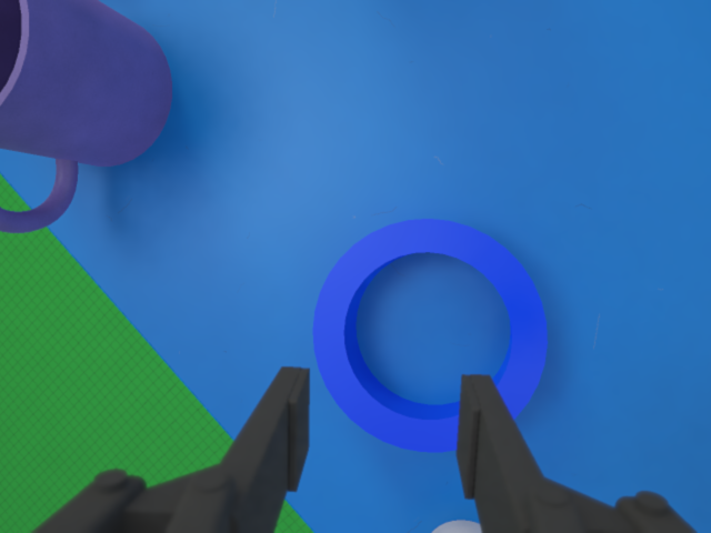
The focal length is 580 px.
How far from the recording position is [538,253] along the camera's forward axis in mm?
267

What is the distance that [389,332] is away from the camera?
0.286m

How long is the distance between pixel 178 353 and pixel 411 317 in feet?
0.419

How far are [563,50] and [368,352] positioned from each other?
6.73 inches

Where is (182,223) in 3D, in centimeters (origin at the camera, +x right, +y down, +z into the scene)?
(-9.1, -2.2, 30.9)

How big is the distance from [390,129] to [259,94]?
0.231 feet

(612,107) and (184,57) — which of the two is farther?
(184,57)

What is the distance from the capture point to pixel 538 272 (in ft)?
0.877

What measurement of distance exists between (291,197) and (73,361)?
3.862 feet

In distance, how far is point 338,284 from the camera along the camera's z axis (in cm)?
26.6

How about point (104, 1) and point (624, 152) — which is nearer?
point (624, 152)

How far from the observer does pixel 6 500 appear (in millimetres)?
1348

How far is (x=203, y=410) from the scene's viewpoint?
1223 millimetres

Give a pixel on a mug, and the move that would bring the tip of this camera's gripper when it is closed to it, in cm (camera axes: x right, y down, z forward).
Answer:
(50, 98), offset (-12.7, -10.3, 9.1)

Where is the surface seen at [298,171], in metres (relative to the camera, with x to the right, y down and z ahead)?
(-0.029, -0.048, 0.293)

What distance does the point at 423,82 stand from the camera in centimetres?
27.6

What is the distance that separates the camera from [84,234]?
323mm
